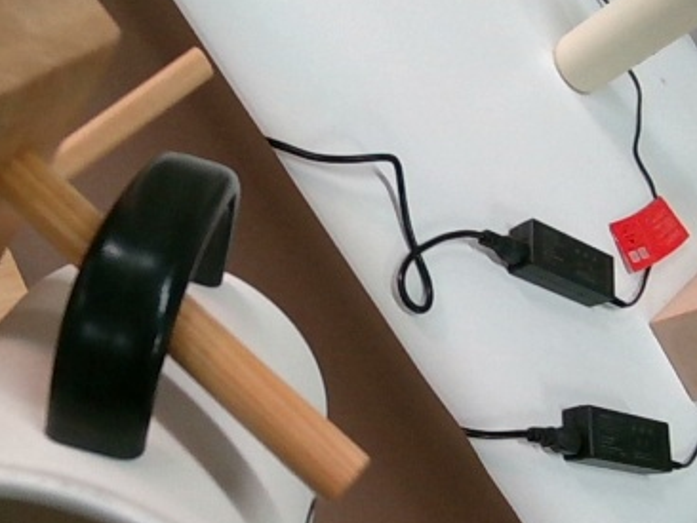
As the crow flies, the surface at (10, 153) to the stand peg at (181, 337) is 4 cm.
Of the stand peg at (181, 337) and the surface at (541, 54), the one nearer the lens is the stand peg at (181, 337).
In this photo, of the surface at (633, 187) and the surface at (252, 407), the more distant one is the surface at (633, 187).
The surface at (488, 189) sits 68 cm from the camera.
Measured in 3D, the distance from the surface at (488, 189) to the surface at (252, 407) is 60 cm.
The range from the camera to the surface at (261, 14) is 60 cm.
